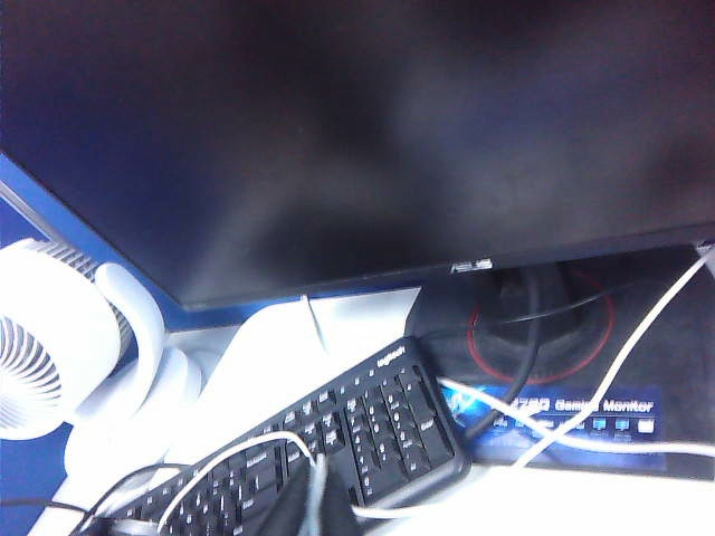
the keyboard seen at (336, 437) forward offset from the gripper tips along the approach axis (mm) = 226
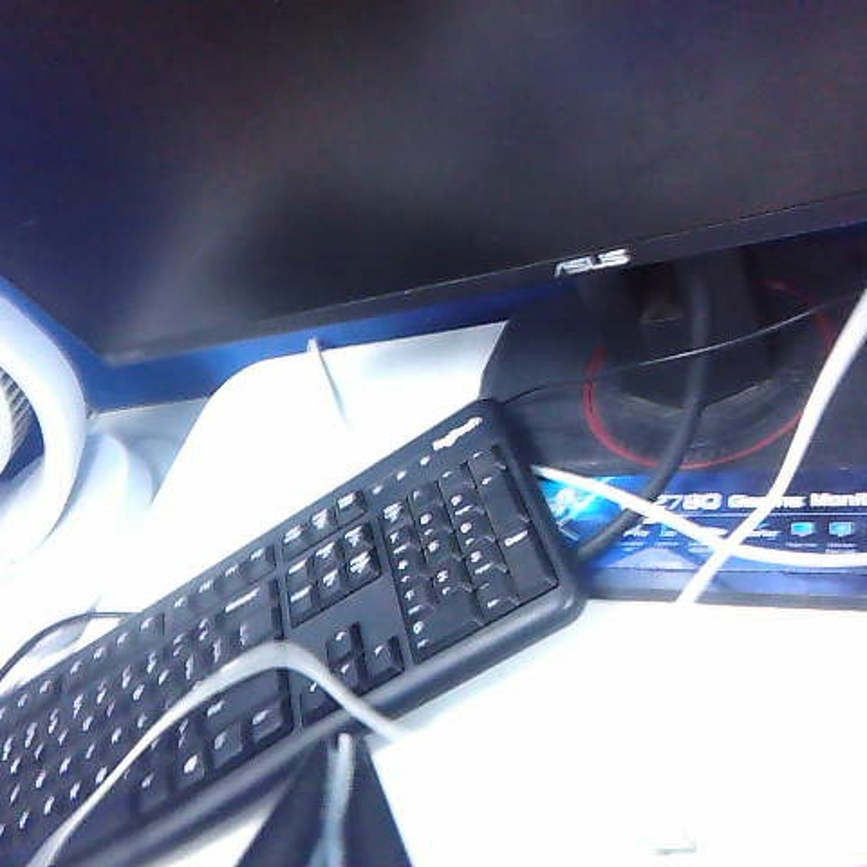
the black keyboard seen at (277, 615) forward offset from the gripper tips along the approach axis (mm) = 259
